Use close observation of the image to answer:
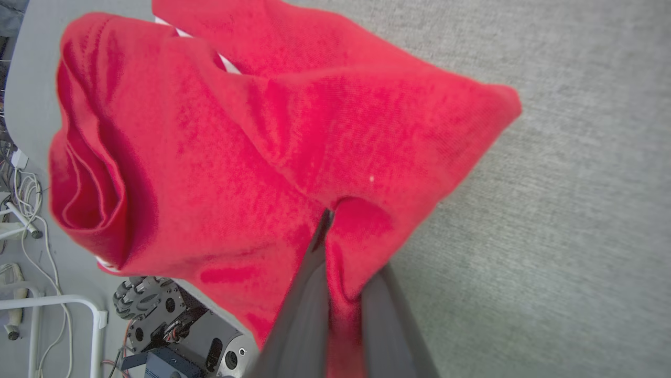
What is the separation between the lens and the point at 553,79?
9.0 cm

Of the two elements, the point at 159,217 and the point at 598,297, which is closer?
the point at 598,297

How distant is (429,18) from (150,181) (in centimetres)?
16.9

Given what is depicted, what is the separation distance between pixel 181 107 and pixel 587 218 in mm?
183

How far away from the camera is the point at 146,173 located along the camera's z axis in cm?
15.1

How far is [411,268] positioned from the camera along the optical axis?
0.358 feet

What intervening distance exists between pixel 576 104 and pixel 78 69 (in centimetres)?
26.2

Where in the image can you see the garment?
(236,158)

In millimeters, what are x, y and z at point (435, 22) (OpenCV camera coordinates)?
(42, -69, 107)

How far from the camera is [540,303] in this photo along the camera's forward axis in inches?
3.59

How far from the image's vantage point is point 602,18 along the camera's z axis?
85mm

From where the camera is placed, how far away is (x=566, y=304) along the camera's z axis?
0.088 meters

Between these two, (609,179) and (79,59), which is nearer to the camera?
(609,179)

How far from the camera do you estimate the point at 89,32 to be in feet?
0.498

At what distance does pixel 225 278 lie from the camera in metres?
0.129

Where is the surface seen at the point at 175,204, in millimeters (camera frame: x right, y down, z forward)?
(-87, 9, 140)

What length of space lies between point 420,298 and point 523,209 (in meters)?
0.053
